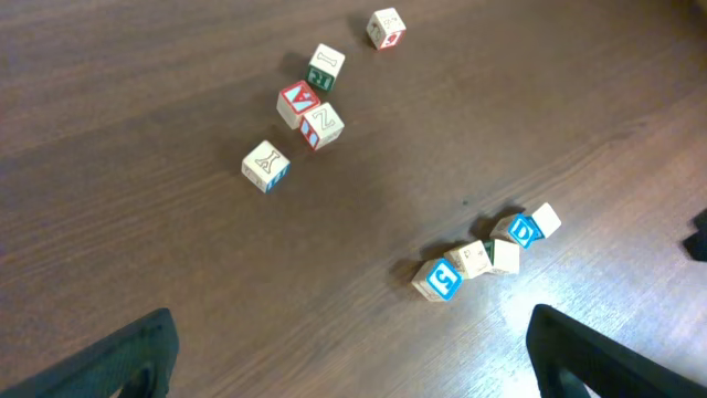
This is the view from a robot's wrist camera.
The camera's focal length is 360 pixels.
The block at (266,164) lies ahead of the gripper tips, along the gripper axis, by 0.228 metres.
The block at (266,164) is positioned to the gripper's left.
